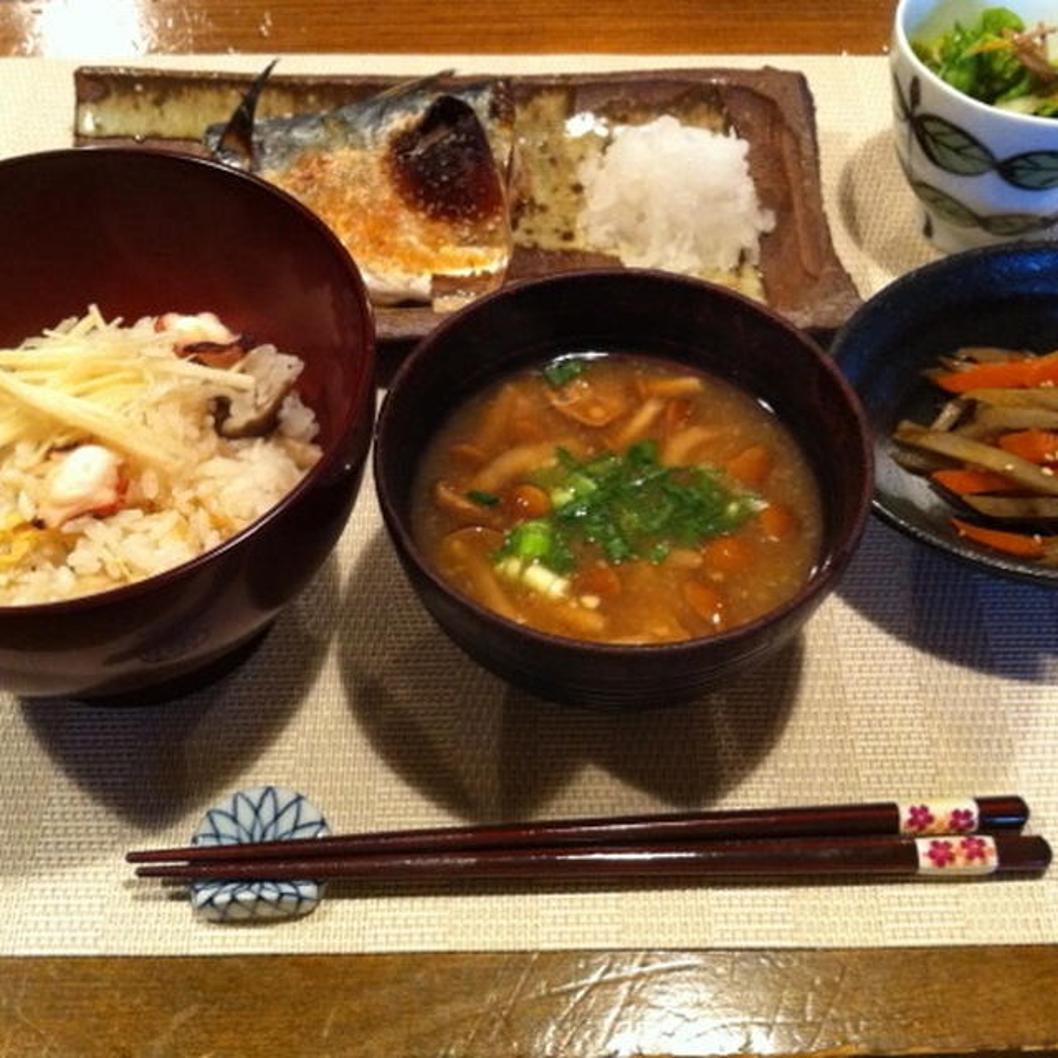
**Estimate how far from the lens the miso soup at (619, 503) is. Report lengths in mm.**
433 mm

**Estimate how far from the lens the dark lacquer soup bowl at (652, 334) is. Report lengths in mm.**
456 mm

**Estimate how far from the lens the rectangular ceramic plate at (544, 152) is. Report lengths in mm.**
587 mm

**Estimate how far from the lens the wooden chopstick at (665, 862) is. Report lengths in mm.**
401 mm

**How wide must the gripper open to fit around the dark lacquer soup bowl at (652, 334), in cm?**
11.7 cm

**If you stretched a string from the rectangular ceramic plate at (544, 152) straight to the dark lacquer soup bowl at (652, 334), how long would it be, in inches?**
6.0 in

